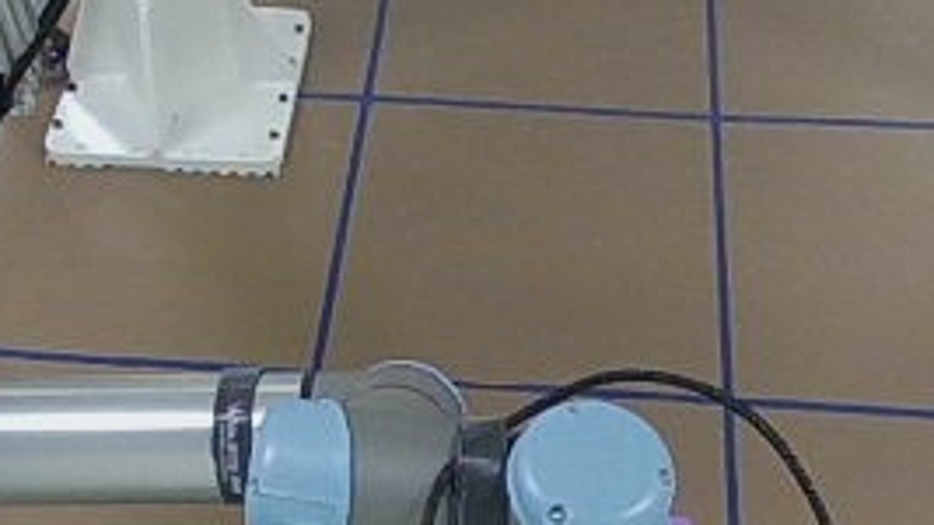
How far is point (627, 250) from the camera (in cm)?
134.7
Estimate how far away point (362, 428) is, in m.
0.594
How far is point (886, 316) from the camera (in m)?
1.299
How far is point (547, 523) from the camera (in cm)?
56.2
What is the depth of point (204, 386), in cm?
72.4
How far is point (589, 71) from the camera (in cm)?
150.8
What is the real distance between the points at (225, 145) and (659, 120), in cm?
48.4
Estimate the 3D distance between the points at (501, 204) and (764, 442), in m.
0.392
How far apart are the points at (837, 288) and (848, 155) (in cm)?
20.3
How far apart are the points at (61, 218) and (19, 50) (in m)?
0.204
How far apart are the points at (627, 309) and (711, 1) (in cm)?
50.6
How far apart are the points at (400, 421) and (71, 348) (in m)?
0.763
